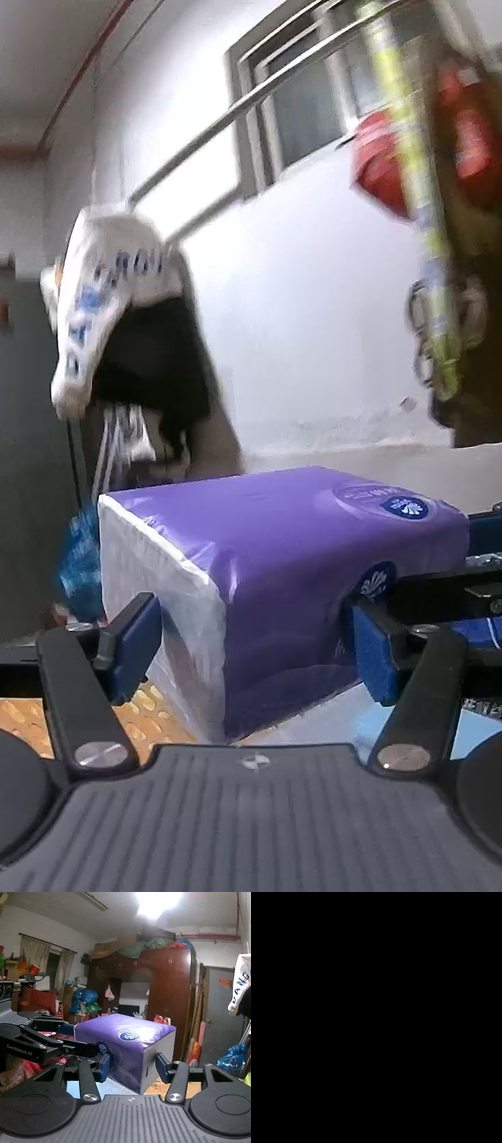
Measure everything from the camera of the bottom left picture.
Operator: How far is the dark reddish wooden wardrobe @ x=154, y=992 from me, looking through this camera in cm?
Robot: 262 cm
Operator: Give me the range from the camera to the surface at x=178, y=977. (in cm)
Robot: 237 cm
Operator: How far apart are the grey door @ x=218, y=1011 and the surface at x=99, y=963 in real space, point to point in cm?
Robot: 296 cm
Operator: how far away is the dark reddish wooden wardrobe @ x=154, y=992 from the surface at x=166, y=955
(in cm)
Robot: 77 cm
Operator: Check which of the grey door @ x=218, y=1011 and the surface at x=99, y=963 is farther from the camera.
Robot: the surface at x=99, y=963
